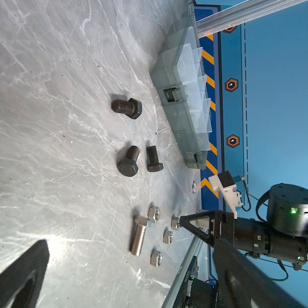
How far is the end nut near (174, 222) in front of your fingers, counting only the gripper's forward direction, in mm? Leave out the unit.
225

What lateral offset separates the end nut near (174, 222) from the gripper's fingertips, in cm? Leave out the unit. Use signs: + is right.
+10.4

